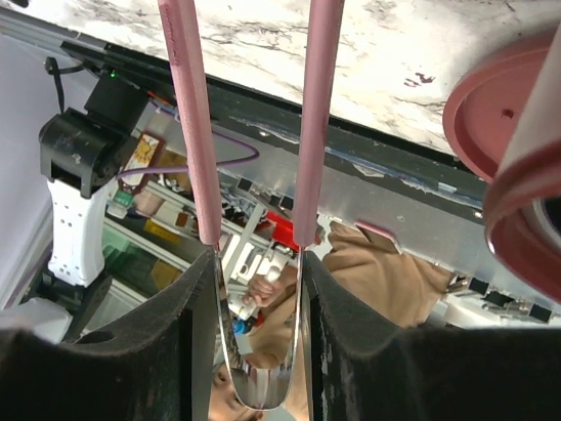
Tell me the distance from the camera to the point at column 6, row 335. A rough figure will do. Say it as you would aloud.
three centimetres
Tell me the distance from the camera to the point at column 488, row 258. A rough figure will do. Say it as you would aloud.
fifty-seven centimetres
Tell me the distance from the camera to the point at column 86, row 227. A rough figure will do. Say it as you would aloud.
fifty-two centimetres
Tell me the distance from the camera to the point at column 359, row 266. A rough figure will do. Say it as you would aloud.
one hundred twenty-four centimetres
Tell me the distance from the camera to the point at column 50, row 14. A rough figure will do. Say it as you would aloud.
forty-two centimetres
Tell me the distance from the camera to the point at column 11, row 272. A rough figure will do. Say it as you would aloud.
seventy-nine centimetres
